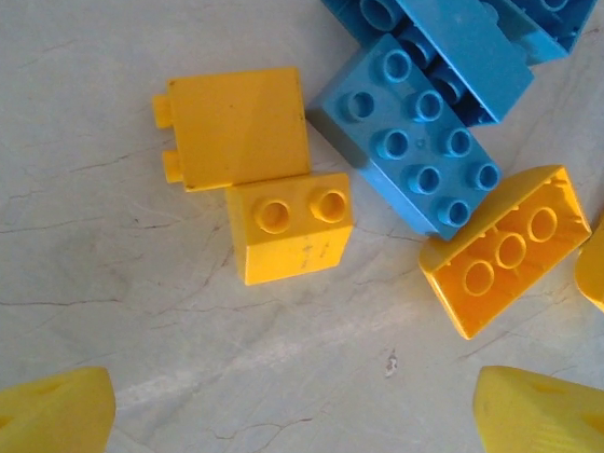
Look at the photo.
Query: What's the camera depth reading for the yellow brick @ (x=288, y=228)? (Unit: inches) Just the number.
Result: 4.5
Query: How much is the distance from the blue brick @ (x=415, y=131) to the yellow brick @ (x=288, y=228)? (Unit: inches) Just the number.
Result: 2.1
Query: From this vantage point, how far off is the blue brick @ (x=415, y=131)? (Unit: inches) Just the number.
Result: 5.3
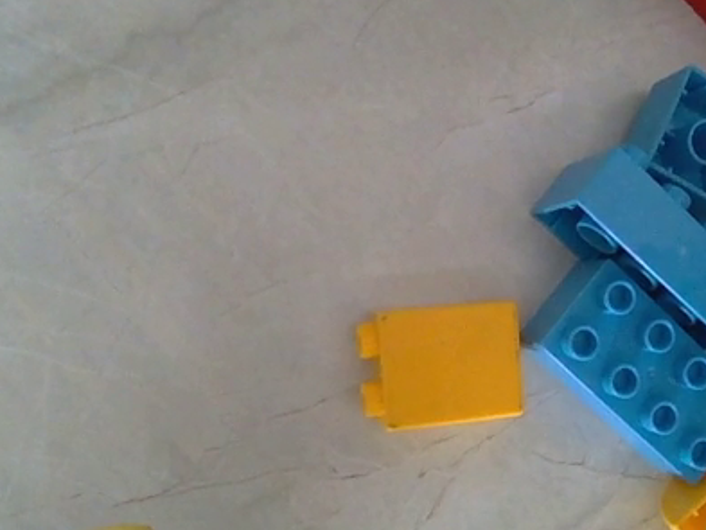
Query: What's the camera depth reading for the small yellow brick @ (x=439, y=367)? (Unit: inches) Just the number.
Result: 7.3
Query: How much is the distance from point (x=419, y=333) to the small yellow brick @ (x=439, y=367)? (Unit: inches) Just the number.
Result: 0.4
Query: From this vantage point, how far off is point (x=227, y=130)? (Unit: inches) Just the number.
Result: 7.7
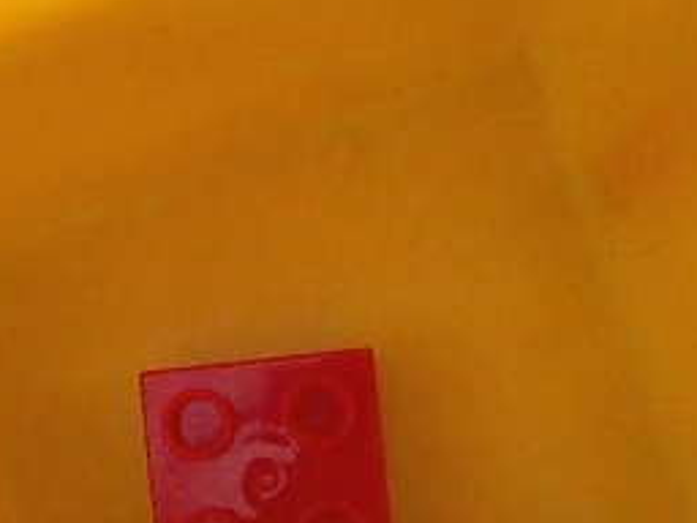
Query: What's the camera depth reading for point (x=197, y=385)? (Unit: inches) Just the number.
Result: 5.5
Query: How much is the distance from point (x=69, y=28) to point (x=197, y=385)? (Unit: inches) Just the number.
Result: 2.2
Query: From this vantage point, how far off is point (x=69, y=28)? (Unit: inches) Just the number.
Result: 3.8
